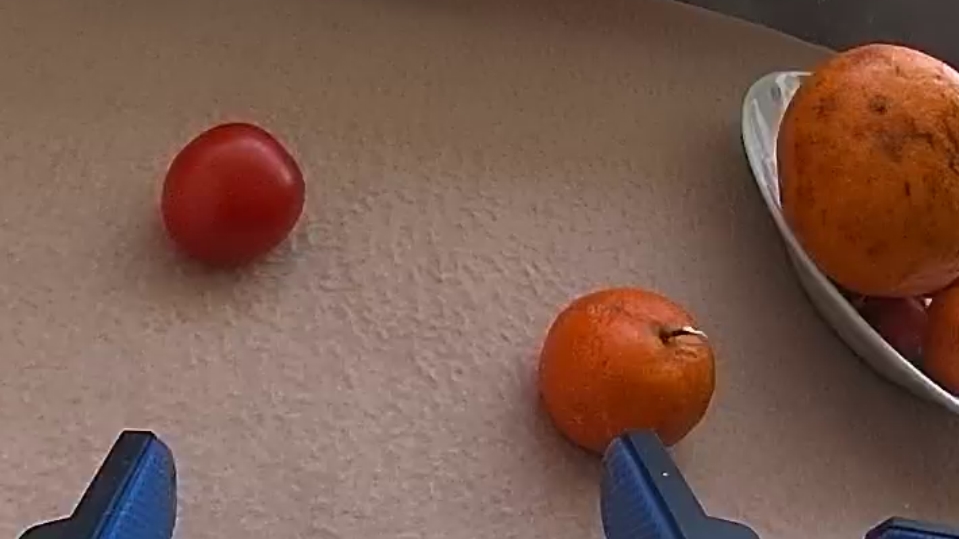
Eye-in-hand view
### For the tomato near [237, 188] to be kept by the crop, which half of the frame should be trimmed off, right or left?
right

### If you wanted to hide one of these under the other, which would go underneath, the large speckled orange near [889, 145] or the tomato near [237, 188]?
the tomato

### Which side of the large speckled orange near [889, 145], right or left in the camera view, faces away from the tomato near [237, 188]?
right

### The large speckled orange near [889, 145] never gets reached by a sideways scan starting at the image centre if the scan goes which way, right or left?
left

